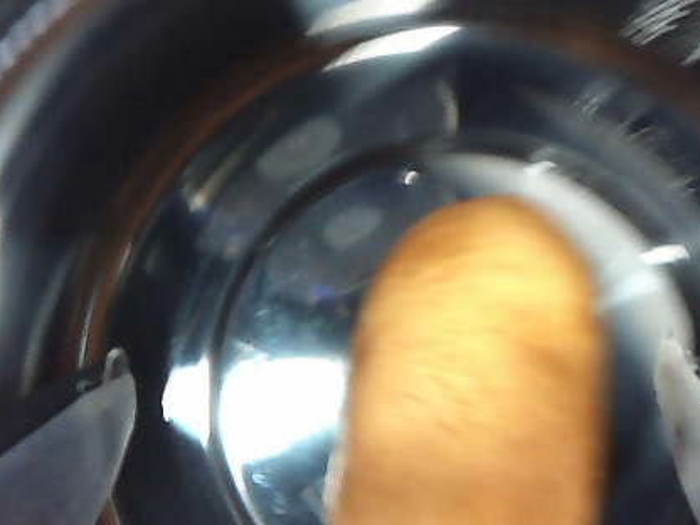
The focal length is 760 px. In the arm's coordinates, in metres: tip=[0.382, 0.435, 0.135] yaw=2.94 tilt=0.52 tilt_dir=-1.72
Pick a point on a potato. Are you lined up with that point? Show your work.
Potato: at (473, 399)
Going straight down, the gripper lands at: (403, 370)
Offset right in the picture: about 0.013 m
Offset up in the picture: about -0.005 m
Picture right, in the arm's axes = (cos(yaw), sin(yaw)) = (cos(2.94), sin(2.94)) = (-0.980, 0.200)
Picture up, in the arm's axes = (-sin(yaw), cos(yaw)) = (-0.200, -0.980)
Move = offset right * picture right + offset up * picture up = 0.013 * (-0.980, 0.200) + (-0.005) * (-0.200, -0.980) = (-0.012, 0.007) m
New position = tip + move = (0.382, 0.435) + (-0.012, 0.007) = (0.370, 0.442) m
Length of the move = sqrt((-0.012)^2 + 0.007^2) = 0.014 m
Lined up (within 0.02 m)? 0.014 < 0.02, so yes
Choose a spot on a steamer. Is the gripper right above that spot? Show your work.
Steamer: at (54, 162)
Going straight down, the gripper lands at: (403, 370)
Offset right in the picture: about -0.074 m
Offset up in the picture: about 0.042 m
Picture right, in the arm's axes = (cos(yaw), sin(yaw)) = (cos(2.94), sin(2.94)) = (-0.980, 0.200)
Picture up, in the arm's axes = (-sin(yaw), cos(yaw)) = (-0.200, -0.980)
Move = offset right * picture right + offset up * picture up = -0.074 * (-0.980, 0.200) + 0.042 * (-0.200, -0.980) = (0.064, -0.056) m
New position = tip + move = (0.382, 0.435) + (0.064, -0.056) = (0.446, 0.379) m
Length of the move = sqrt(0.064^2 + (-0.056)^2) = 0.085 m
Lined up (within 0.02 m)? 0.085 >= 0.02, so no
